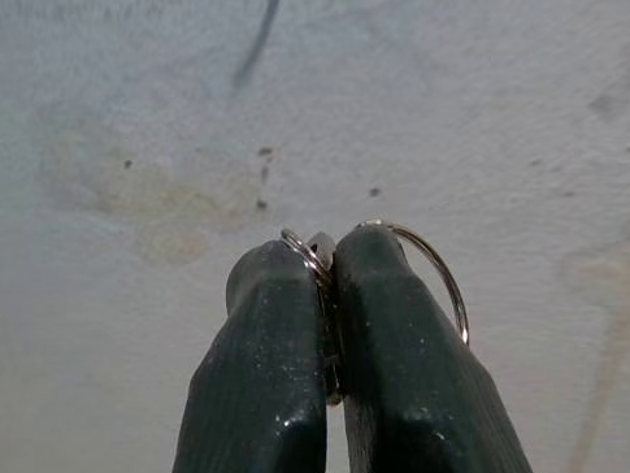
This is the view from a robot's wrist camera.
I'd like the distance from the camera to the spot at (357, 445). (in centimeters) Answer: 6.9
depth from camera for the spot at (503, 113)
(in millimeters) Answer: 196
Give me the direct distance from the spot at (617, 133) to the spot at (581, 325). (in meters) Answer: 0.083
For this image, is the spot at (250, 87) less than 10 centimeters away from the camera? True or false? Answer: false
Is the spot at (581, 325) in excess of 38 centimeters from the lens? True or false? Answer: false
